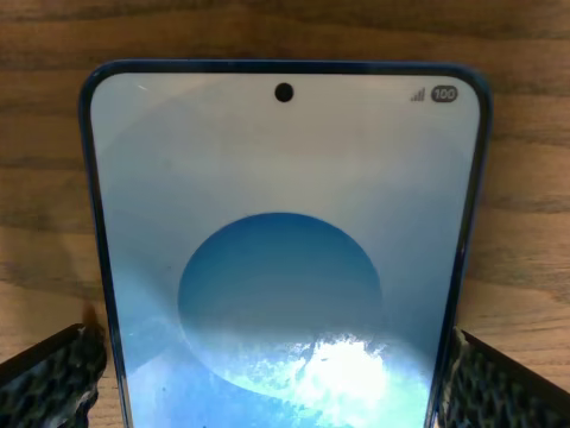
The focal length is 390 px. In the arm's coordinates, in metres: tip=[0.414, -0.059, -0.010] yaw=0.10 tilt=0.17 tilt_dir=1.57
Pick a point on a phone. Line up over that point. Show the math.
Phone: pixel (283, 171)
Going straight down, the gripper lands at: (265, 351)
Error right in the image ≈ 0.003 m
Error up in the image ≈ 0.046 m
Image right, in the arm's axes = (cos(yaw), sin(yaw)) = (cos(0.10), sin(0.10)) = (0.995, 0.100)
Image up, in the arm's axes = (-sin(yaw), cos(yaw)) = (-0.100, 0.995)
Move = error right · image right + error up · image up = 0.003 · (0.995, 0.100) + 0.046 · (-0.100, 0.995) = (-0.002, 0.046) m
Goal = tip + move = (0.414, -0.059) + (-0.002, 0.046) = (0.412, -0.013) m
Length of the move = √((-0.002)² + 0.046²) = 0.046 m
Lined up already (within 0.02 m)? 0.046 ≥ 0.02, so no
